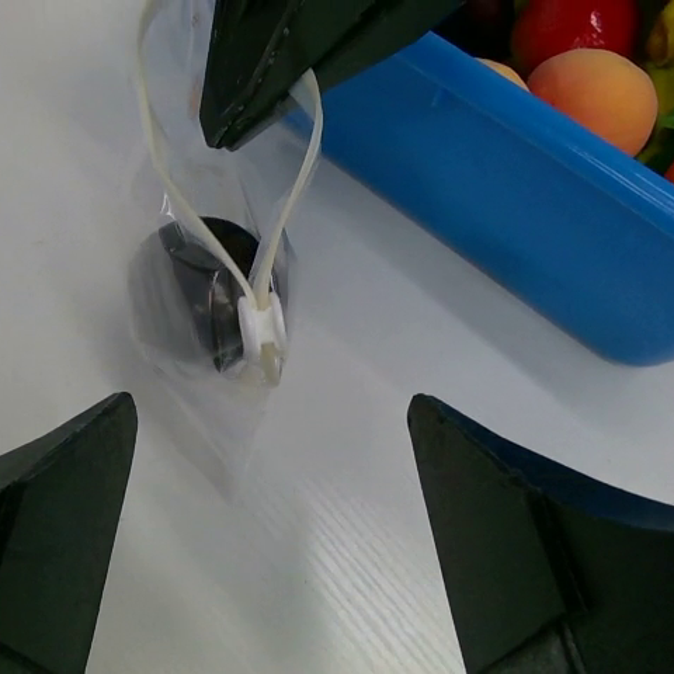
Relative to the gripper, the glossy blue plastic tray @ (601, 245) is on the right.
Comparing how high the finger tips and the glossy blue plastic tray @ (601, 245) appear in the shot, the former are lower.
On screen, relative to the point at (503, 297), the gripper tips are lower.
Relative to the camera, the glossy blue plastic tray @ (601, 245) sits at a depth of 24.5 centimeters.
